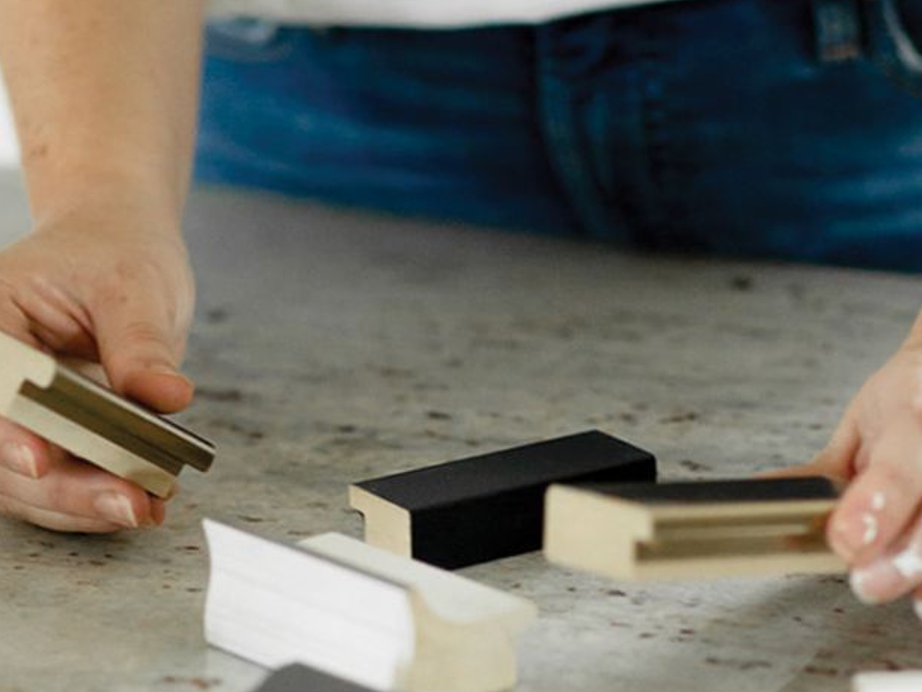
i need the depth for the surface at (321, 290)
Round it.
approx. 132 centimeters

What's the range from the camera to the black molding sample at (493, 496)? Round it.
approx. 104 centimeters

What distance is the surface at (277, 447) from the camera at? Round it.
approx. 116 centimeters

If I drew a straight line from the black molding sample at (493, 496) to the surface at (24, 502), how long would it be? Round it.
approx. 15 centimeters

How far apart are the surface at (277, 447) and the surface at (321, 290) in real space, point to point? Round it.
approx. 17 centimeters

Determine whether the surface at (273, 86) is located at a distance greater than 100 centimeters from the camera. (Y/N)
Y

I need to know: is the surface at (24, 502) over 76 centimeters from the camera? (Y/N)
Y

